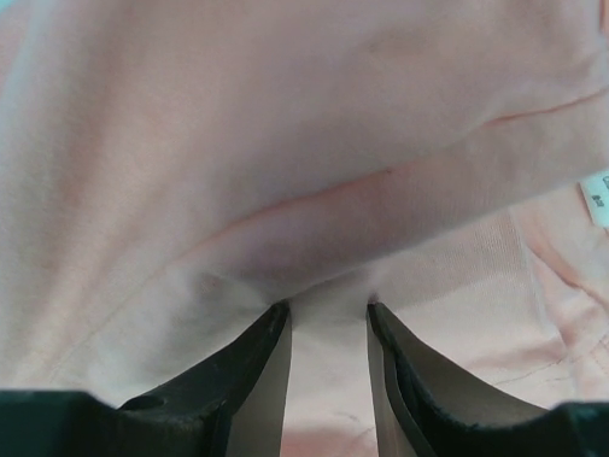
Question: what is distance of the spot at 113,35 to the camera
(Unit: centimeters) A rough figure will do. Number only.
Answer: 10

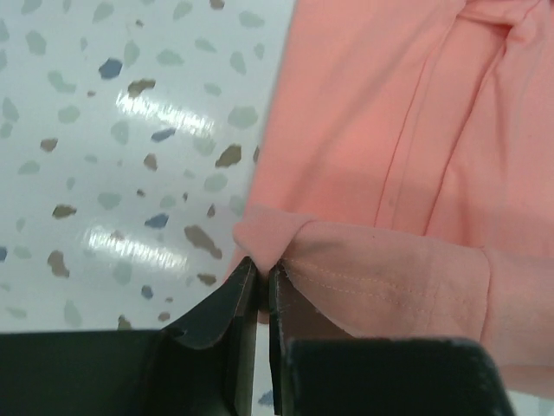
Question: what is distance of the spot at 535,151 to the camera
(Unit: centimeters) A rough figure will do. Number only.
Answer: 23

